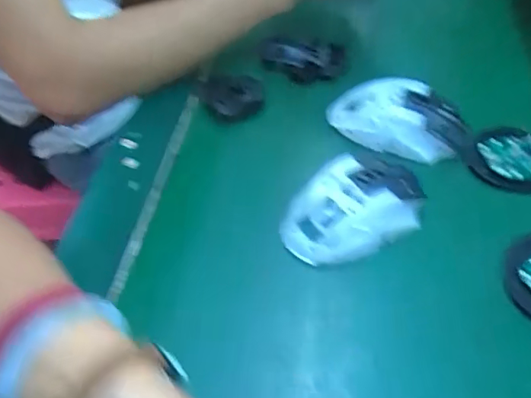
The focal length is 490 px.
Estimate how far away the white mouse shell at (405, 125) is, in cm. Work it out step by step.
Opposite edges: (330, 104), (465, 139)
Physical size ≈ 12.0 cm
Size in the image = sqrt((465 - 330)^2 + (139 - 104)^2) = 139 px
Depth = focal length * physical size / size in the image = 490 * 12.0 / 139 = 42.3 cm
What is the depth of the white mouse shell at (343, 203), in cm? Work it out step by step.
Opposite edges: (280, 223), (421, 223)
Physical size ≈ 10.2 cm
Size in the image = 421 - 280 = 141 px
Depth = focal length * physical size / size in the image = 490 * 10.2 / 141 = 35.4 cm
